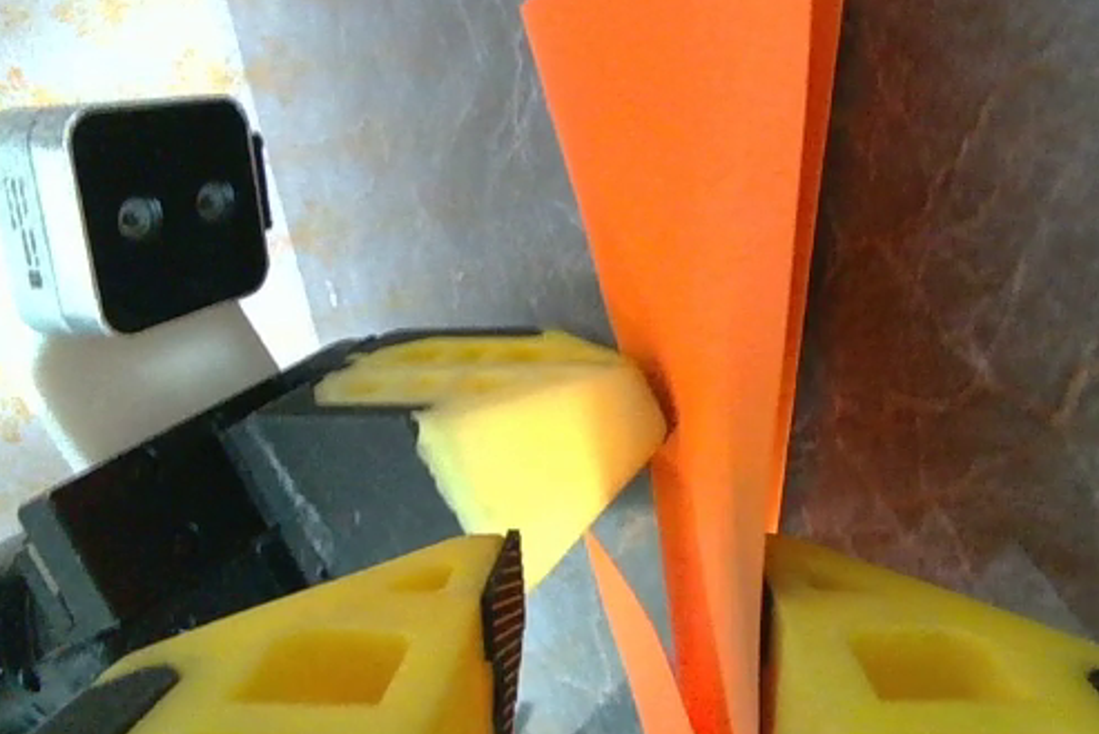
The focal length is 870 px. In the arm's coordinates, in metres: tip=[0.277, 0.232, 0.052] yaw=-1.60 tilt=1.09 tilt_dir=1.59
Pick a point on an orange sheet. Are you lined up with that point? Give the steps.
Orange sheet: pixel (685, 52)
Where the gripper would land if it went straight down: (887, 466)
Error right in the picture ≈ -0.042 m
Error up in the picture ≈ 0.042 m
Picture right, in the arm's axes = (cos(yaw), sin(yaw)) = (cos(-1.60), sin(-1.60)) = (-0.029, -1.000)
Picture up, in the arm's axes = (-sin(yaw), cos(yaw)) = (1.000, -0.029)
Move = error right × picture right + error up × picture up = -0.042 × (-0.029, -1.000) + 0.042 × (1.000, -0.029) = (0.043, 0.041) m
Target = tip + move = (0.277, 0.232) + (0.043, 0.041) = (0.320, 0.273) m
Distance to move = √(0.043² + 0.041²) = 0.059 m
Lined up (within 0.02 m)? 0.059 ≥ 0.02, so no
